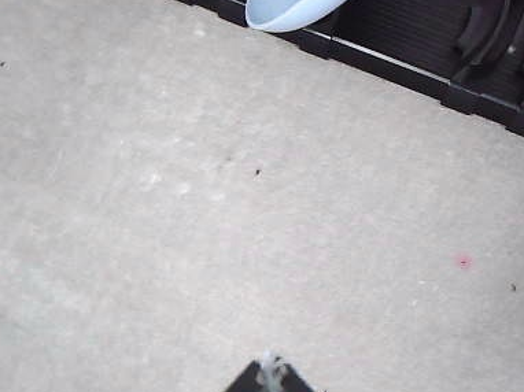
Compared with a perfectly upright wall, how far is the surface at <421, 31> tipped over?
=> Roughly 89°
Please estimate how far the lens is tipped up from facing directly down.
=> Roughly 19°
